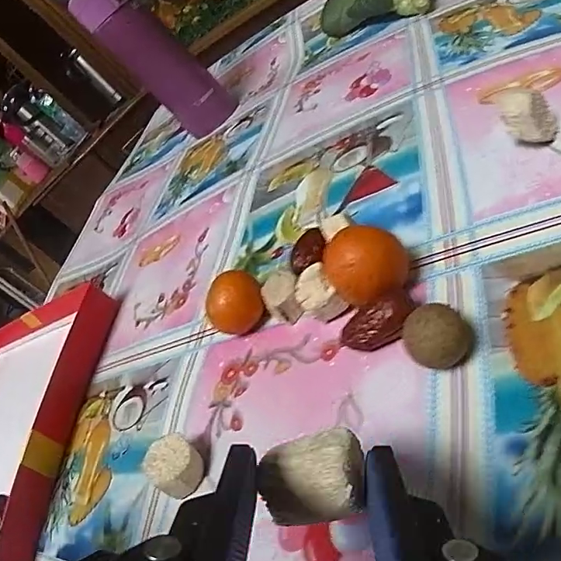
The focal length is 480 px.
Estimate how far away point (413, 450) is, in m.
0.14
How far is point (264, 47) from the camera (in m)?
0.49
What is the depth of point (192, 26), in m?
1.14
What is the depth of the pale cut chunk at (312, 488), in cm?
12.8
